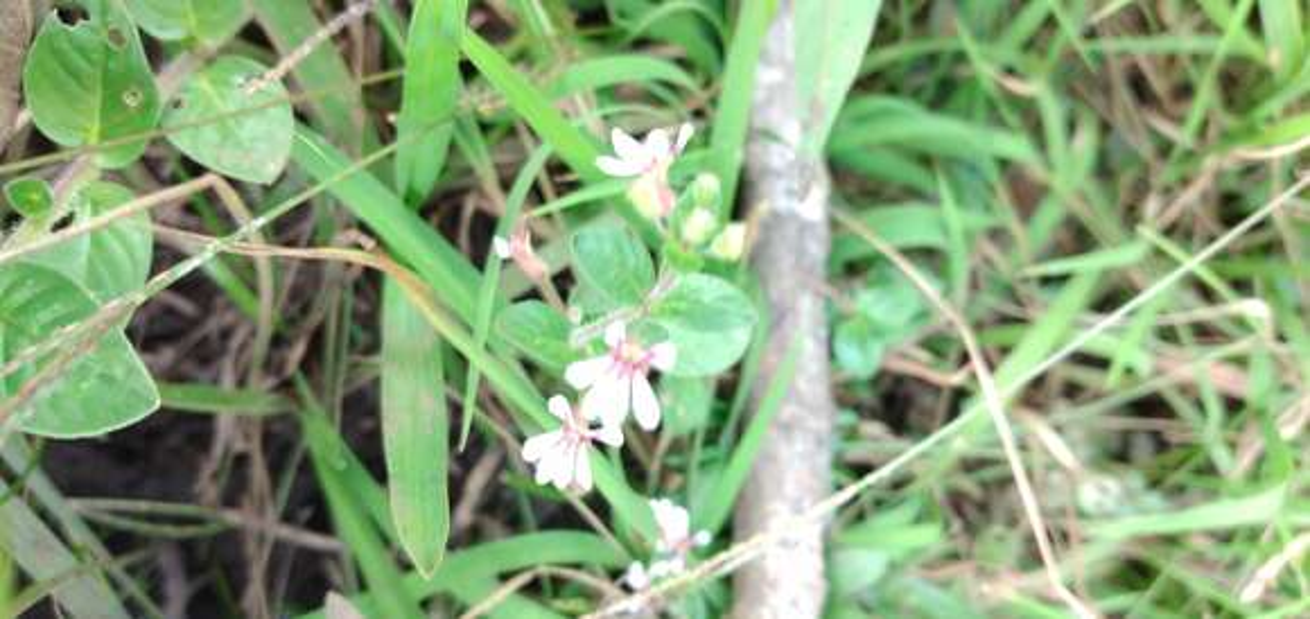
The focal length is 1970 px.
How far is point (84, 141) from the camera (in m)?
0.246
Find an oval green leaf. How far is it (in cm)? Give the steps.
Position in the image: (91, 89)
Endpoints: (46, 19), (138, 154)
Apparent span = sqrt((138 - 46)**2 + (154 - 19)**2) = 163 px
True span ~ 2.0 cm
Distance = focal length * true span / apparent span = 1970 * 2.0 / 163 = 24.2 cm
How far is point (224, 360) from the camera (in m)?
0.292
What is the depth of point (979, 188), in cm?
32.1
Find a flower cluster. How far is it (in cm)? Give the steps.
Position in the image: (629, 342)
Endpoints: (624, 581), (660, 129)
Apparent span = sqrt((660 - 624)**2 + (581 - 129)**2) = 453 px
True span ~ 5.3 cm
Distance = focal length * true span / apparent span = 1970 * 5.3 / 453 = 23.0 cm
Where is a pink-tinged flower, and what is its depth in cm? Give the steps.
Position in the image: (622, 378)
Endpoints: (586, 416), (662, 342)
Apparent span = sqrt((662 - 586)**2 + (416 - 342)**2) = 106 px
True span ~ 1.3 cm
Distance = focal length * true span / apparent span = 1970 * 1.3 / 106 = 24.2 cm
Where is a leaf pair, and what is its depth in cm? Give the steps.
Position in the image: (127, 93)
Endpoints: (28, 59), (292, 125)
Apparent span = sqrt((292 - 28)**2 + (125 - 59)**2) = 272 px
True span ~ 3.4 cm
Distance = focal length * true span / apparent span = 1970 * 3.4 / 272 = 24.6 cm
